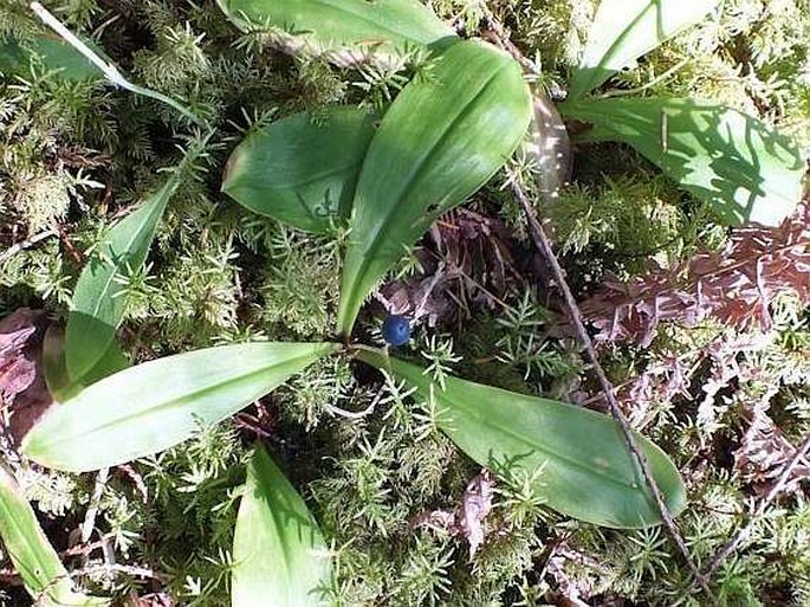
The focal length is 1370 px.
Edge to edge, how wide is the dry brown leaf at pixel [711, 284]? 34 millimeters
Depth estimate for the thin brown stick at pixel [600, 374], please. 605 millimeters
The broad green leaf at pixel [549, 449] — real length? 158 millimeters
